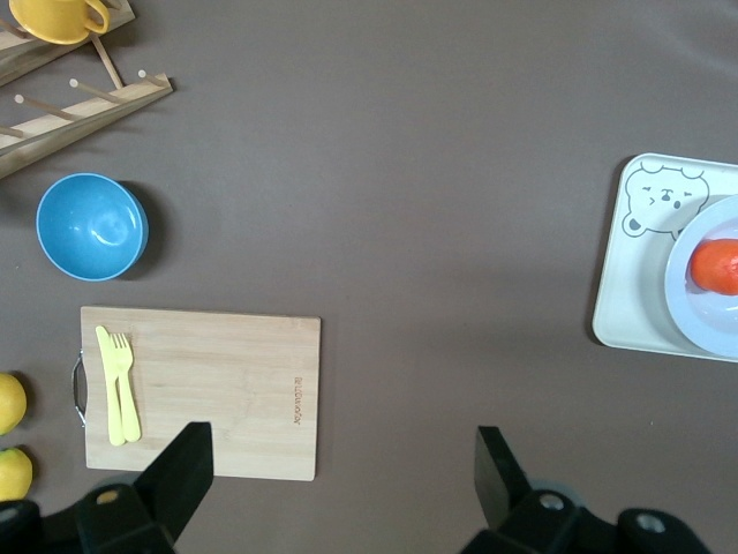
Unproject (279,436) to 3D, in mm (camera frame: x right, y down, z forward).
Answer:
(-132, 220, 633)

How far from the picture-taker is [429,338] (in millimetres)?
628

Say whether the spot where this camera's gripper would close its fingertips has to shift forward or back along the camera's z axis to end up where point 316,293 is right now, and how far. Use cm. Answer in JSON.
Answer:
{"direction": "forward", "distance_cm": 45.5}

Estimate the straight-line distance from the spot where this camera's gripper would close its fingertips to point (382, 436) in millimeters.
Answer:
507

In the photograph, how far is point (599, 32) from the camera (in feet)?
1.897

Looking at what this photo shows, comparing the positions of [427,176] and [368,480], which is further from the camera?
[368,480]

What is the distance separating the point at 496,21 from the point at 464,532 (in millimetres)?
718

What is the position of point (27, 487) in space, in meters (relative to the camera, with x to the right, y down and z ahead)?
(-0.497, 0.296, 0.639)

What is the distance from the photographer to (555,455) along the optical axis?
648 mm

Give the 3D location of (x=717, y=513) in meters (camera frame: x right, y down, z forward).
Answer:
(0.510, 0.341, 0.657)

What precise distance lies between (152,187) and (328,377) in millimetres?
354

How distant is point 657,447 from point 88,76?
37.13 inches

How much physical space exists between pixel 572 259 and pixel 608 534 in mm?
569

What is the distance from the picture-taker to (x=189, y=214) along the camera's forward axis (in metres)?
0.606

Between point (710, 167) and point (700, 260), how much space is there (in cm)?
13.0

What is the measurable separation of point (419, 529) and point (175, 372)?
1.387 ft

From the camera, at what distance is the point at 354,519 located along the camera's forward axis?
660mm

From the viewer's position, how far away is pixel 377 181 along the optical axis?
601 millimetres

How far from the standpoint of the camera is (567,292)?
24.45 inches

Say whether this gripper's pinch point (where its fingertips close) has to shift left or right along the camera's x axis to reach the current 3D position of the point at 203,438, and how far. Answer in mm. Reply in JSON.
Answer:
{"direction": "left", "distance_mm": 45}

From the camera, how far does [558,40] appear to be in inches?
22.81

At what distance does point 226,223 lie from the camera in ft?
1.993

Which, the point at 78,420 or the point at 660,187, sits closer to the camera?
the point at 660,187

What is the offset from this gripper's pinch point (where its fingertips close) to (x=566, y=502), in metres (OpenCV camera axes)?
(0.056, -0.010, -0.060)
